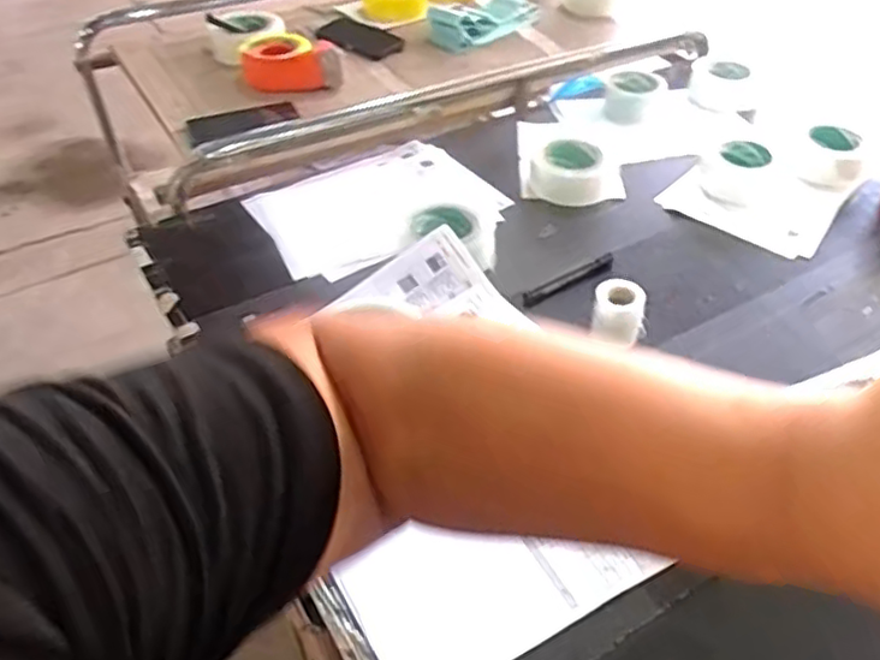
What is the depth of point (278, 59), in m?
1.279
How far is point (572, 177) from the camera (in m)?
1.078
